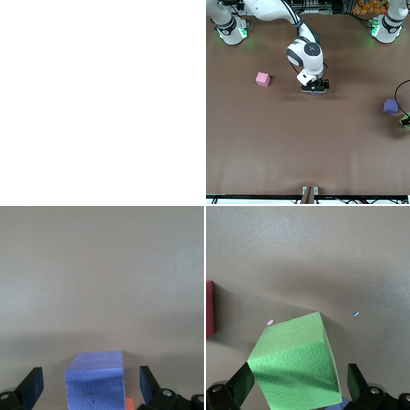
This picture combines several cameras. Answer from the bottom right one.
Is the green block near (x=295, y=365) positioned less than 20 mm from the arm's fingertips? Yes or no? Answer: No.
